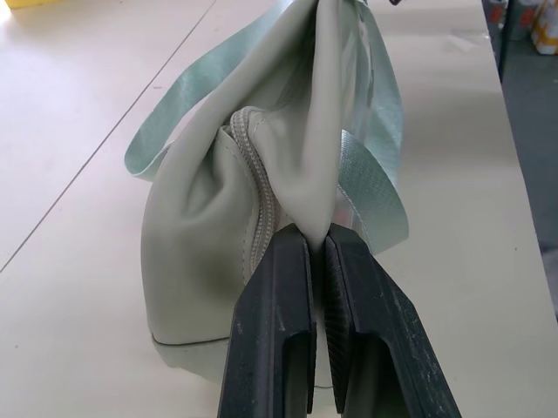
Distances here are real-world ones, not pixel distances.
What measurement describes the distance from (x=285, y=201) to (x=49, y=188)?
1.036 feet

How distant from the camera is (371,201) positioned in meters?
0.12

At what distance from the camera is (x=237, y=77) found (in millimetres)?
113

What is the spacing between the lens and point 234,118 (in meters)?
0.10

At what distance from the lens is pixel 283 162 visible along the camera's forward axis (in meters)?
0.10

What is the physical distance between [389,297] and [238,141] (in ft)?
0.20

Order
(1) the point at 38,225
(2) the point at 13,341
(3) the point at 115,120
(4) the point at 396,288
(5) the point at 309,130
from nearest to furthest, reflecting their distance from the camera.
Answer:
(4) the point at 396,288, (5) the point at 309,130, (2) the point at 13,341, (1) the point at 38,225, (3) the point at 115,120

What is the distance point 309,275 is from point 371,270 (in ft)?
0.04

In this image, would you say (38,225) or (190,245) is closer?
(190,245)

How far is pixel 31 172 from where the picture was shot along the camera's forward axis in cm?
33.4

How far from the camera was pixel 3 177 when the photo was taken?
33.5 cm

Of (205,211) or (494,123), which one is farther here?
(494,123)

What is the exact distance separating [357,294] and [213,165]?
62mm

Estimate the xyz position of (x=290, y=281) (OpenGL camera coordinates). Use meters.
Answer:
(0.002, -0.014, -0.067)

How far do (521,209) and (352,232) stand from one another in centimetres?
23.8

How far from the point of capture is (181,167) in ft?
0.34

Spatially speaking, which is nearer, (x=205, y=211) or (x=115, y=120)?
(x=205, y=211)

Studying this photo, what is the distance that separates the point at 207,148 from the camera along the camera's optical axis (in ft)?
0.35

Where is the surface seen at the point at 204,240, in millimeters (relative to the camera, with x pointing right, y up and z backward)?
(-22, -9, -102)

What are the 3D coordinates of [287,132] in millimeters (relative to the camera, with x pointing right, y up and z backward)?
(2, 23, -103)

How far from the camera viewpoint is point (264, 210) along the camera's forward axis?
0.10 meters

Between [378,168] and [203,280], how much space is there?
7.1cm

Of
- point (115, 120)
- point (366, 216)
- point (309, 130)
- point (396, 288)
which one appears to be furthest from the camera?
point (115, 120)
